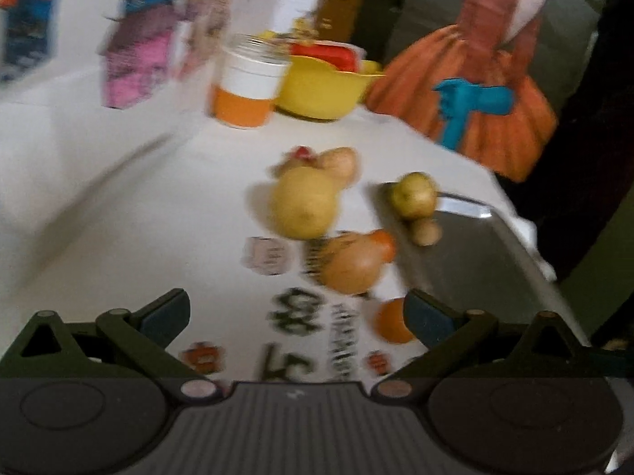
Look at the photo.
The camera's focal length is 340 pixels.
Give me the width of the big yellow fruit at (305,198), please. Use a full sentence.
To fit around the big yellow fruit at (305,198), the fingers should spread 0.050 m.

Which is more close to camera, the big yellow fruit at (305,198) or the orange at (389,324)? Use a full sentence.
From the camera's viewpoint, the closer of the big yellow fruit at (305,198) and the orange at (389,324) is the orange.

